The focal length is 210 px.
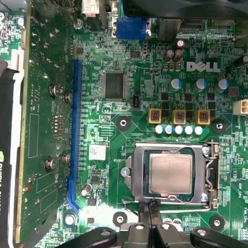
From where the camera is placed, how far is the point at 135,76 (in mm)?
163

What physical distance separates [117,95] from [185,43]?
6.9cm

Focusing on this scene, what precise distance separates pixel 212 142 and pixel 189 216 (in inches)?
2.38

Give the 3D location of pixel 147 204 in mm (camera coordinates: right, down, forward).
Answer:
(17, 57, 143)

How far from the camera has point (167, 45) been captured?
6.38 inches

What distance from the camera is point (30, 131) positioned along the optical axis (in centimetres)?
9.7

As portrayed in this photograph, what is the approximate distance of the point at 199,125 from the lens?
0.156m

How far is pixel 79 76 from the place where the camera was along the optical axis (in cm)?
15.9

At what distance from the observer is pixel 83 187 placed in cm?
15.7

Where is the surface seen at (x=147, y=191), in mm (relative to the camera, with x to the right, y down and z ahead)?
(18, 49, 147)

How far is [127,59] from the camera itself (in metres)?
0.164

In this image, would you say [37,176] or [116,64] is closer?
[37,176]

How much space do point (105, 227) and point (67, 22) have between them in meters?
0.128

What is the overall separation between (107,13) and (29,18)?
0.087 m

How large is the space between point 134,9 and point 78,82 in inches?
2.83

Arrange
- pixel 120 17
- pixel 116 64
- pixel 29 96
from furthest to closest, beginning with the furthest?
pixel 116 64 > pixel 120 17 > pixel 29 96

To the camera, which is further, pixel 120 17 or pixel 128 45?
pixel 128 45

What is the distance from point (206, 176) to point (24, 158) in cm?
12.6

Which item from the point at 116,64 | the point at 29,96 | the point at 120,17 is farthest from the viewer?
the point at 116,64

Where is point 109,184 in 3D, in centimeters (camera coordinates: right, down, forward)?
(-1.1, 4.7, 16.0)

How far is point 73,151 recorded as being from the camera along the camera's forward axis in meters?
0.152

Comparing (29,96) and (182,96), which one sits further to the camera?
(182,96)

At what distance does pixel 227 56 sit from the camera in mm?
158
